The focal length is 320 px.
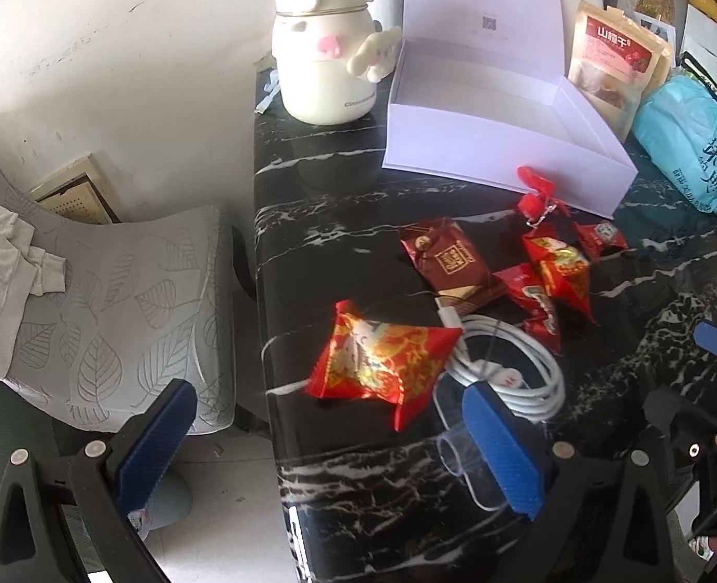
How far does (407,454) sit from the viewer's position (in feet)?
0.453

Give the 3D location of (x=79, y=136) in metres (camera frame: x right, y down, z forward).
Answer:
(-0.596, -0.338, 0.424)

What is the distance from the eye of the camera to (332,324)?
0.175 metres

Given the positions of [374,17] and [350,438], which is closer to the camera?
[350,438]

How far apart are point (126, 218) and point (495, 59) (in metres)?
0.862

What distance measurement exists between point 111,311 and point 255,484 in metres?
0.599

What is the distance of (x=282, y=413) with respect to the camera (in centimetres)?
15.1

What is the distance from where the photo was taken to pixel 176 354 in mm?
451

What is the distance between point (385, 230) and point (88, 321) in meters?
0.583

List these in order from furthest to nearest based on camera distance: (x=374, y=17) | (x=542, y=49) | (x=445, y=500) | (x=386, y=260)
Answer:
1. (x=374, y=17)
2. (x=542, y=49)
3. (x=386, y=260)
4. (x=445, y=500)

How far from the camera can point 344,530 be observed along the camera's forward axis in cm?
11.9

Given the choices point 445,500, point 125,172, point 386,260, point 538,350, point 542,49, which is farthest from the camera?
point 125,172

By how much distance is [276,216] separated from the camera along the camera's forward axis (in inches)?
8.58

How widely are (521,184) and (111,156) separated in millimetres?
763

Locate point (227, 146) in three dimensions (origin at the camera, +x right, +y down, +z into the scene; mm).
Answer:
(-275, -310, 588)

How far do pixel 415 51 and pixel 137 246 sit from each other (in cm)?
63.6

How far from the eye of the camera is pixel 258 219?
223 millimetres

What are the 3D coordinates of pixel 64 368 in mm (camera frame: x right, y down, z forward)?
(-517, 144, 372)

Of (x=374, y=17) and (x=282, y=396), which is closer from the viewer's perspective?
(x=282, y=396)

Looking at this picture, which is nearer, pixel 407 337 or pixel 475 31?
pixel 407 337

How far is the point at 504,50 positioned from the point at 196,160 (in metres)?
0.627

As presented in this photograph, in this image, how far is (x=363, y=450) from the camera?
0.139 meters

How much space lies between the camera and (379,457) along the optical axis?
13.8 centimetres
